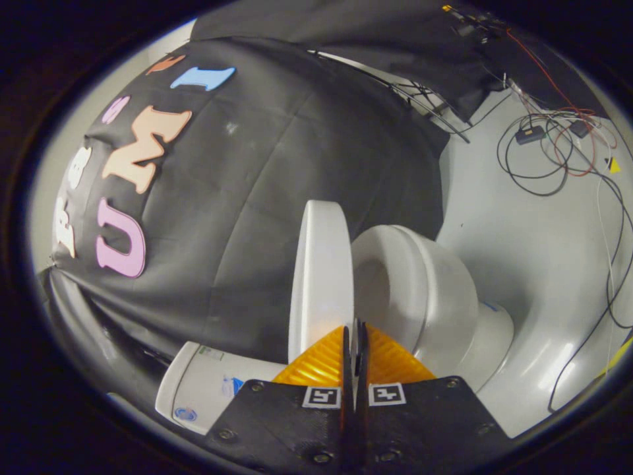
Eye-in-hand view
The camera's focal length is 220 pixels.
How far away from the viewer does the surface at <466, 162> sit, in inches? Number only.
28.0
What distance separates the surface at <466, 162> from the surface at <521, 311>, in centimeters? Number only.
72.3
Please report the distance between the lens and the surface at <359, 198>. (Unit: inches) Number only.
26.9
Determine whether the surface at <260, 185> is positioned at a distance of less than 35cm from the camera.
No
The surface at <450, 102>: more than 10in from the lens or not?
Yes
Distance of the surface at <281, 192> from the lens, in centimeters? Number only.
65.4
